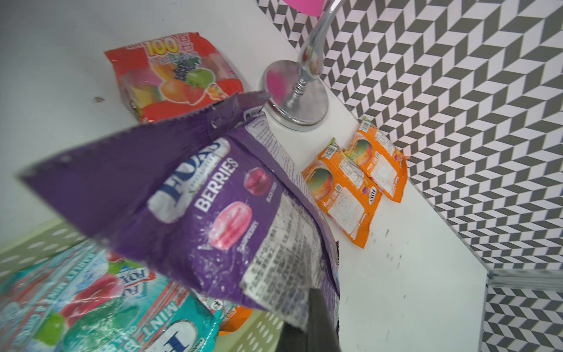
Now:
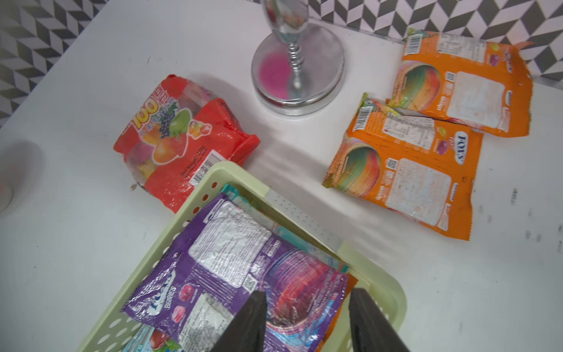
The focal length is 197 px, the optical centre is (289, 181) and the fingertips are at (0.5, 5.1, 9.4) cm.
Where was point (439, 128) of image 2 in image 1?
[365, 180]
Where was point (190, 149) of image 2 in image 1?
[203, 103]
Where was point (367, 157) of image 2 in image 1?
[326, 177]
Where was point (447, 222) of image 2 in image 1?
[356, 234]
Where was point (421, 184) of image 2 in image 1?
[350, 207]
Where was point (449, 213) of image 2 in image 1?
[358, 230]
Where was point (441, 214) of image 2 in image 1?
[354, 229]
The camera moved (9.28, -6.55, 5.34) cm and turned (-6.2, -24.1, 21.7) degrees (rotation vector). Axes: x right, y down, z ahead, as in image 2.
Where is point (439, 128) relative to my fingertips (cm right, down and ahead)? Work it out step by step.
In image 1: (365, 180)
Lens distortion: small
Corrected for the turn = (365, 180) rotated by (6.2, 24.1, -21.7) degrees = (474, 98)
Parallax in x = 474 − 439 = 35 px
Pixels from centre = 474 − 289 = 185 px
Depth = (focal length × move right − pixels from centre × move ahead) ÷ parallax = (197 × 9.28 − 185 × 5.34) ÷ 35 = (1828.16 − 987.9) ÷ 35 = 840.26 ÷ 35 = 24.0 cm
Right of the camera ≈ 18.2 cm
Down from the camera ≈ -6.0 cm
Offset = (right, down, depth) − fingertips = (18.2, -6.0, 24.0) − (0.5, 5.1, 9.4) = (17.7, -11.1, 14.6) cm
Between the fingers? no
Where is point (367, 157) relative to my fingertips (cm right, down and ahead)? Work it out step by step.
In image 1: (326, 177)
Lens distortion: small
Corrected for the turn = (326, 177) rotated by (6.2, 24.1, -21.7) degrees = (415, 119)
Parallax in x = 415 − 367 = 48 px
Pixels from centre = 415 − 289 = 126 px
Depth = (focal length × move right − pixels from centre × move ahead) ÷ parallax = (197 × 9.28 − 126 × 5.34) ÷ 48 = (1828.16 − 672.84) ÷ 48 = 1155.32 ÷ 48 = 24.1 cm
Right of the camera ≈ 9.6 cm
Down from the camera ≈ -2.7 cm
Offset = (right, down, depth) − fingertips = (9.6, -2.7, 24.1) − (0.5, 5.1, 9.4) = (9.1, -7.8, 14.7) cm
Between the fingers? no
